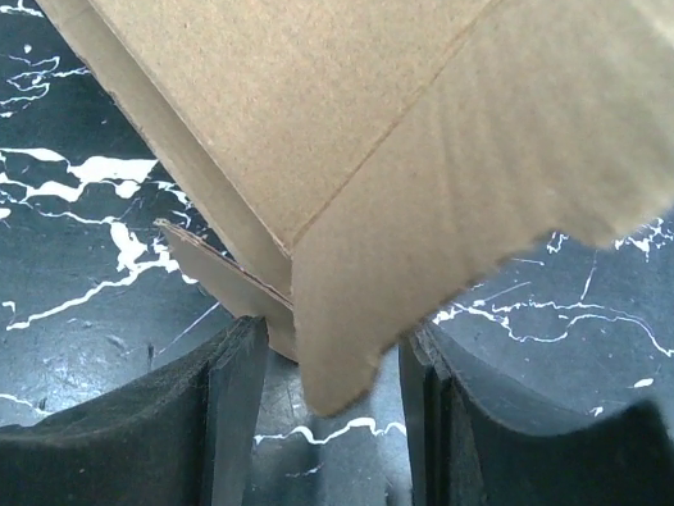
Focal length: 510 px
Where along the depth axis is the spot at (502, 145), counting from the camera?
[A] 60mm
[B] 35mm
A
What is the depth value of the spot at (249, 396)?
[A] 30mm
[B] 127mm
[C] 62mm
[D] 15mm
B
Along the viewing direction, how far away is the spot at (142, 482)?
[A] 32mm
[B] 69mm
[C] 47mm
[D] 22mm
B
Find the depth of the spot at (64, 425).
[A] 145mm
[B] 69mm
B
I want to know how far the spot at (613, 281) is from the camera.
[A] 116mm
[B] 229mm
B
